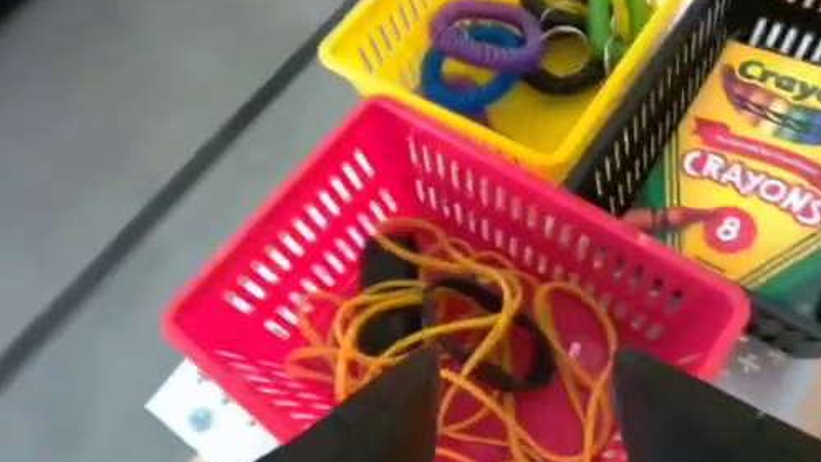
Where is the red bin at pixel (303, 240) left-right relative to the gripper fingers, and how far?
left 2.9 inches
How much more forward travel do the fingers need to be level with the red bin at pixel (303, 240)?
3.6 inches
